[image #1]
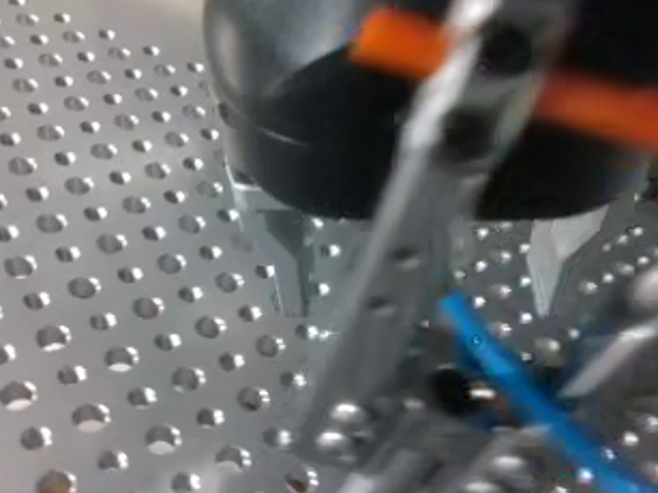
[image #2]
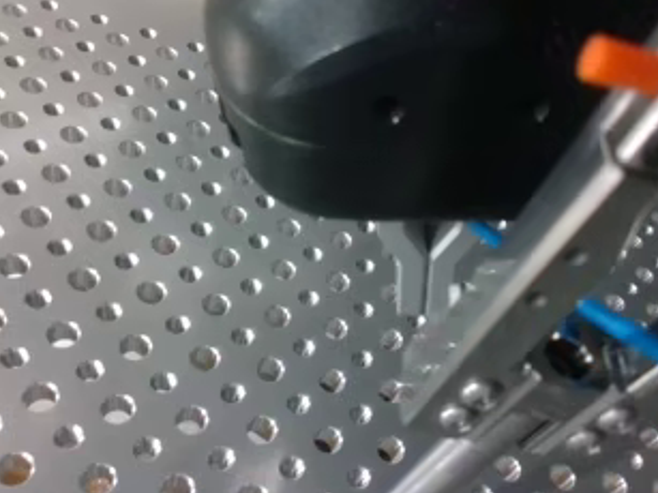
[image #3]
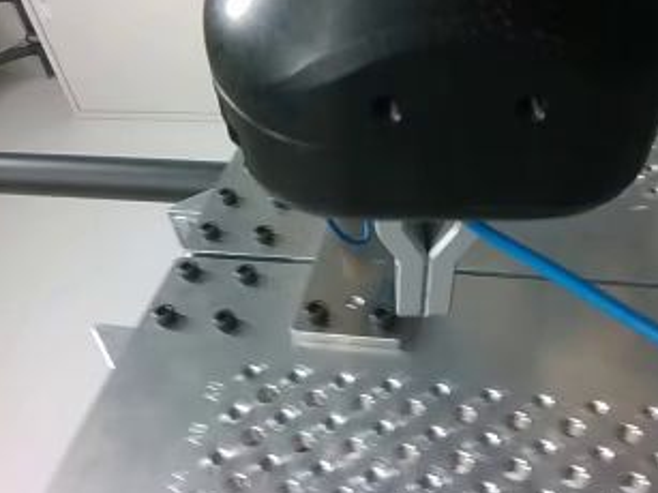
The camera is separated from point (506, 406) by 10 inches.
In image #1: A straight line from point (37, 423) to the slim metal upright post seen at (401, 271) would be 6 inches long.
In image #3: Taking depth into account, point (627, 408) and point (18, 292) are 55 inches apart.
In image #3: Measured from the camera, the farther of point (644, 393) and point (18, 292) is point (18, 292).
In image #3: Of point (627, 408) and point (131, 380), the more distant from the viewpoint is point (131, 380).
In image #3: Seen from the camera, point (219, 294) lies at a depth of 12 inches.
